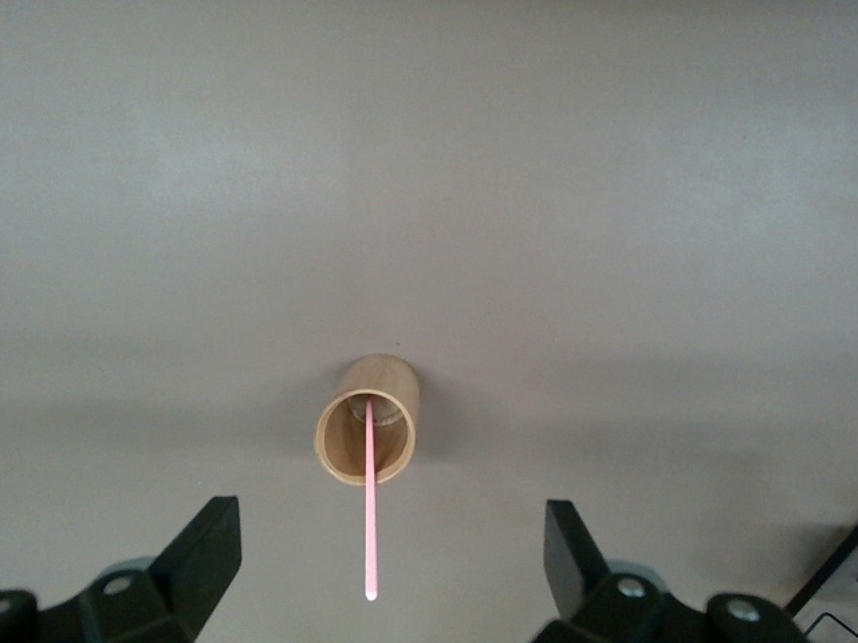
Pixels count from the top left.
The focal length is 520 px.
Quick one: left or right to back the gripper off from the tan cup at [385, 378]? Right.
To line up with the pink stick at [370, 582], should the gripper sidestep left or right? Left.
vertically in the picture, does the pink stick at [370, 582] go down or up to reach the tan cup at [385, 378]? Up.
